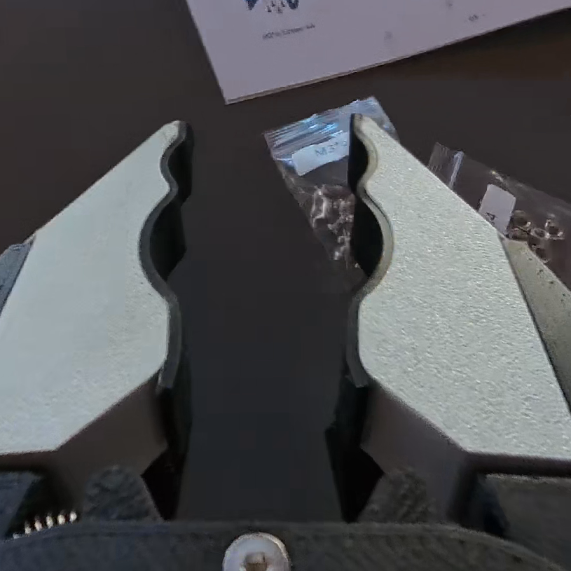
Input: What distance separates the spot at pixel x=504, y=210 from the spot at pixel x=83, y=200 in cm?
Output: 14.3 centimetres.
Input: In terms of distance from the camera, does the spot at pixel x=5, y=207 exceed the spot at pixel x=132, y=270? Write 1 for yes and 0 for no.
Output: 1
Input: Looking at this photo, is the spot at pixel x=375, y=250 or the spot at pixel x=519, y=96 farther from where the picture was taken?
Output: The spot at pixel x=519, y=96.
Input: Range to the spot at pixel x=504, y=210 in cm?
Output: 19.1 centimetres.
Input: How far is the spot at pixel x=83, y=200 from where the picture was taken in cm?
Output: 10.1 centimetres.
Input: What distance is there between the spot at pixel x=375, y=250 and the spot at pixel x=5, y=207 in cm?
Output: 12.3 centimetres.
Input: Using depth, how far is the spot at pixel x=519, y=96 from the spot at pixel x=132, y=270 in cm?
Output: 17.9 centimetres.
